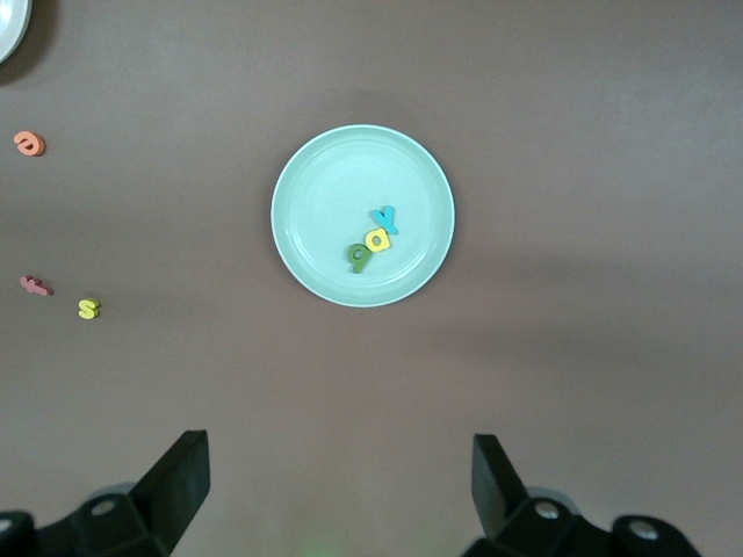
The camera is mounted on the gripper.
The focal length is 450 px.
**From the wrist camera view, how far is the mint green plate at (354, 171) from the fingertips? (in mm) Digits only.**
375

